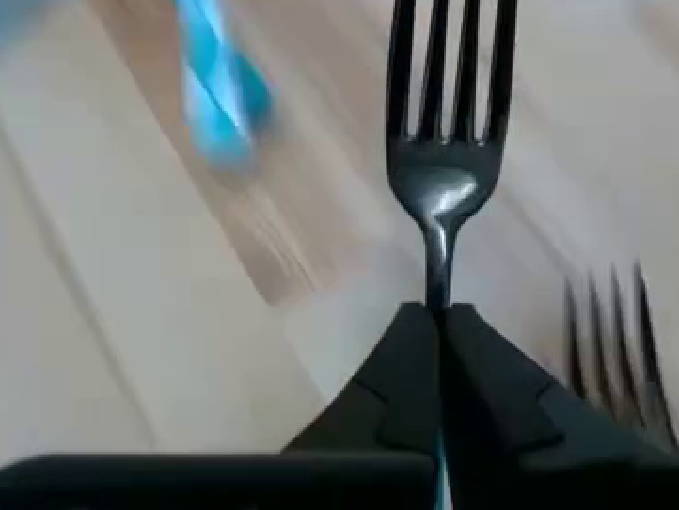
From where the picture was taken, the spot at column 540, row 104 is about 19.8 centimetres away.
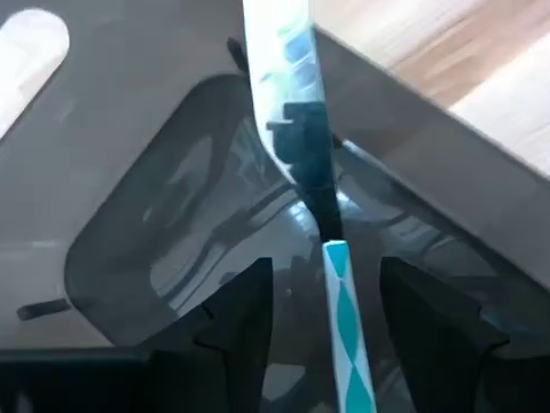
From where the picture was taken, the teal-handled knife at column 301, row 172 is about 11.0 centimetres away.
